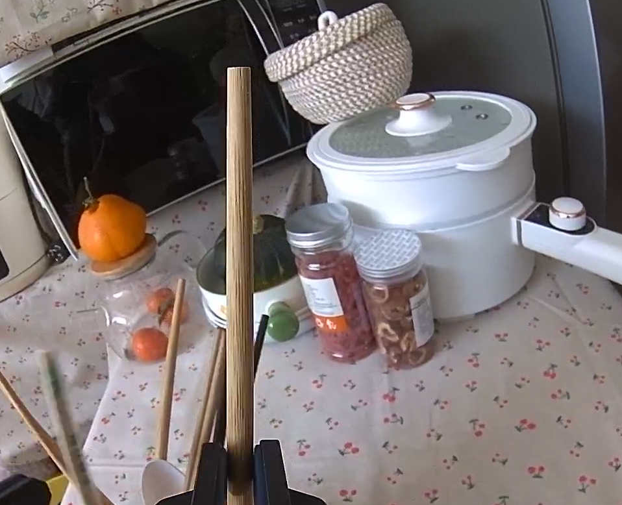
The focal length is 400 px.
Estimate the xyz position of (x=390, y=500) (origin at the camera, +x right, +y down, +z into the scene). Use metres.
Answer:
(0.066, 0.184, 0.326)

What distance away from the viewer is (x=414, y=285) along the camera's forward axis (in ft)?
1.314

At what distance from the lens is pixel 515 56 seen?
593mm

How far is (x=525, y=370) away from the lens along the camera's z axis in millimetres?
400

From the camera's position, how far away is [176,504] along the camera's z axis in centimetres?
8.6

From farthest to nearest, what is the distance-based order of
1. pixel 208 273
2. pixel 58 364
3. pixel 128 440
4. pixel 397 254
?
pixel 58 364, pixel 208 273, pixel 128 440, pixel 397 254

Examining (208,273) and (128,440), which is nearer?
(128,440)

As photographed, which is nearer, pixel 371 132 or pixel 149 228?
pixel 371 132

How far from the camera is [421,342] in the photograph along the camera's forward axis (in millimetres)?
429

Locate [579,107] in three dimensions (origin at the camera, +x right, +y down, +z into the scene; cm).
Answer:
(35.5, -20.0, 54.0)

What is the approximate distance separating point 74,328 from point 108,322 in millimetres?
184

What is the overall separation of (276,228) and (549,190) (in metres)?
0.418

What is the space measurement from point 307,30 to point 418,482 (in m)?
0.578

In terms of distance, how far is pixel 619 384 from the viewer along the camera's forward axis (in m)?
0.353

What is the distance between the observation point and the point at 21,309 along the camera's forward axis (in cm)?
61.6

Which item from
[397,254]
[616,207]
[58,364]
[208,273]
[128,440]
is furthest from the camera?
[58,364]

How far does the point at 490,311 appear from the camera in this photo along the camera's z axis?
480 mm

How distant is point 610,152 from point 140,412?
2.188 feet

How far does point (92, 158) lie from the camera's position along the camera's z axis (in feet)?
1.869

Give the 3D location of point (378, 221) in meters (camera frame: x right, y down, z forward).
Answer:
(0.061, -0.029, 0.431)

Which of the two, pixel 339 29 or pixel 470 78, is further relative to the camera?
pixel 470 78

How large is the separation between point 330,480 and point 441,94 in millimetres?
447

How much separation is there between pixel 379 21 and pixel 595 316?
1.242 ft
